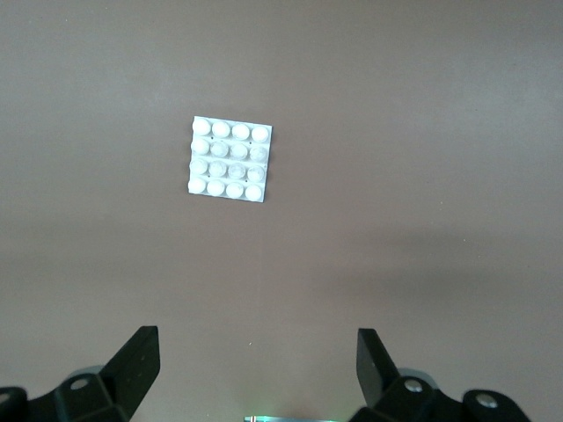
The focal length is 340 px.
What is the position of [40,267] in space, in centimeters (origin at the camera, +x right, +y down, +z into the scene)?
(-44.4, 10.1, 61.6)

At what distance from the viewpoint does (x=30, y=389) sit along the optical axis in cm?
66.5

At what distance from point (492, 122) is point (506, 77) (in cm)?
7.1

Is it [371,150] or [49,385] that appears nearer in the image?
[371,150]

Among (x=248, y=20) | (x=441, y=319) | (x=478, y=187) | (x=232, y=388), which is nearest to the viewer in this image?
(x=248, y=20)

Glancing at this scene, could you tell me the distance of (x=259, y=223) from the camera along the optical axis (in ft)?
1.941

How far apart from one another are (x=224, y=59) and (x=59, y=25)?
0.883 feet

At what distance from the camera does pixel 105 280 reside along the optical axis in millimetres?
618

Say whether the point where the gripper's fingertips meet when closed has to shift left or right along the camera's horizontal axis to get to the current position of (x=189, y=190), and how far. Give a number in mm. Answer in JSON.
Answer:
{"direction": "left", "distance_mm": 147}

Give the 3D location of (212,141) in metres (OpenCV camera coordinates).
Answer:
(-0.117, -0.117, 0.558)

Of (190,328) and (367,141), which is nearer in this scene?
(367,141)

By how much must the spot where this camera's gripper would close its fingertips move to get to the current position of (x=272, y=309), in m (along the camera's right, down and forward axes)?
(-0.010, 0.116, 0.456)

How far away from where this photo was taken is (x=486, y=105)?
54.5 cm

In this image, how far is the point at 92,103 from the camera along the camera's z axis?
1.838 ft

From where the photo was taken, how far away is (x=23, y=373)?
659 mm

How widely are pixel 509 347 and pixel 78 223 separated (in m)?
0.813

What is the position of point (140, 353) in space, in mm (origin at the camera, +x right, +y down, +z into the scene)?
(-57, 56, 133)

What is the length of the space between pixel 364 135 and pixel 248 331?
0.406m

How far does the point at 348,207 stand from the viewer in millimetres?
581

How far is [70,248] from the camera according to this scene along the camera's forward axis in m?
0.608

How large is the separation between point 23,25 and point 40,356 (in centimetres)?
59.1

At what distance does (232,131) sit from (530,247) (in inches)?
21.51

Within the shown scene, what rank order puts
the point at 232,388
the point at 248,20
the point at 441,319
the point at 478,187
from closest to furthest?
the point at 248,20, the point at 478,187, the point at 441,319, the point at 232,388

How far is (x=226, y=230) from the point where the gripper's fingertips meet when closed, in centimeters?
44.1

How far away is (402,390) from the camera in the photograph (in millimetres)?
104

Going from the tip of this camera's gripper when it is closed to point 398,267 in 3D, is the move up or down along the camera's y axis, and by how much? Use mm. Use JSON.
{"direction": "down", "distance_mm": 38}
